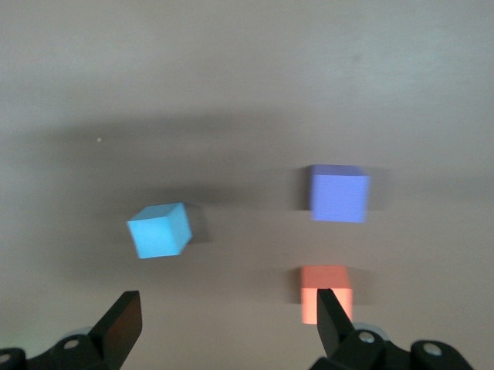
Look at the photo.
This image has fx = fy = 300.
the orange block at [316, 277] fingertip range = 30 centimetres
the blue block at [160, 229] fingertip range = 26 centimetres
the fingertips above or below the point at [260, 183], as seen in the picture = below
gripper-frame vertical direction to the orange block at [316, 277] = down
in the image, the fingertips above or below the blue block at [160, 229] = below
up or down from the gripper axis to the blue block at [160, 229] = down
